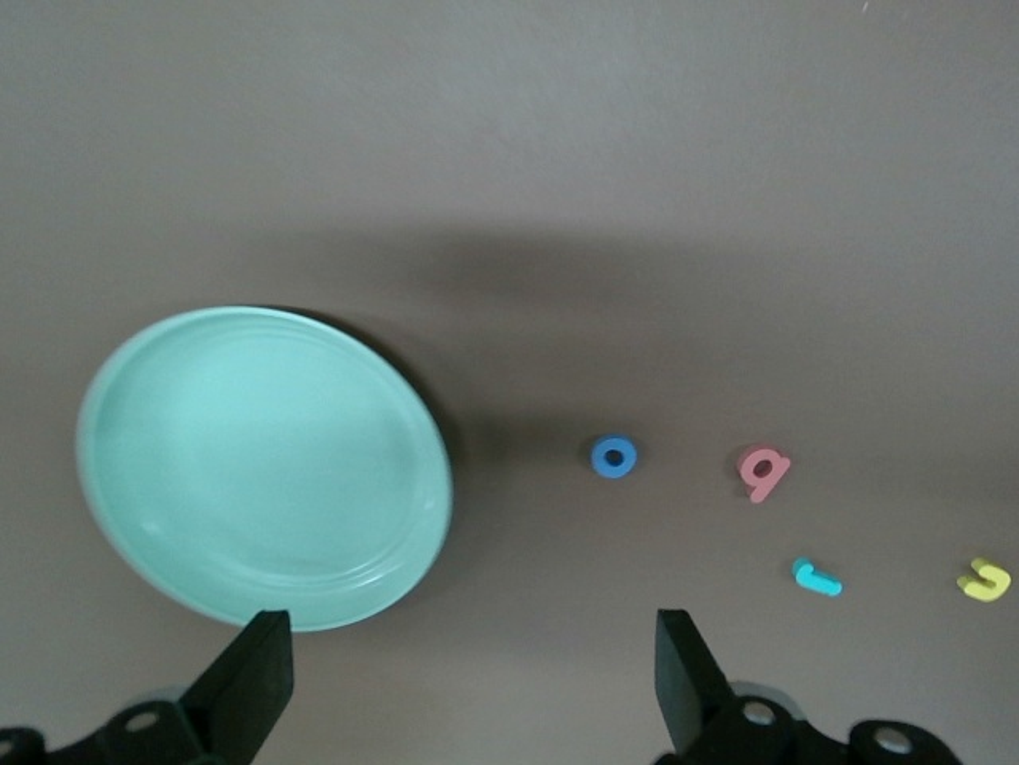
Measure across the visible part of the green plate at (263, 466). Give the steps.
Physical size ≈ 19.8 cm
Edge pixels: (77, 448), (451, 486)
Size in pixels = √((451 − 77)² + (486 − 448)²) = 376 px
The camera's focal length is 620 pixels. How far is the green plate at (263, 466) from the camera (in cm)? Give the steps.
Depth = focal length × physical size / size in pixels = 620 × 19.8 / 376 = 32.6 cm
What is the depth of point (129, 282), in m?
0.321
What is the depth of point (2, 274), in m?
0.320
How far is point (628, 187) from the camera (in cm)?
30.4
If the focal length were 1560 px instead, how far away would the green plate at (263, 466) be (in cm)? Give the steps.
Depth = focal length × physical size / size in pixels = 1560 × 19.8 / 376 = 82.1 cm
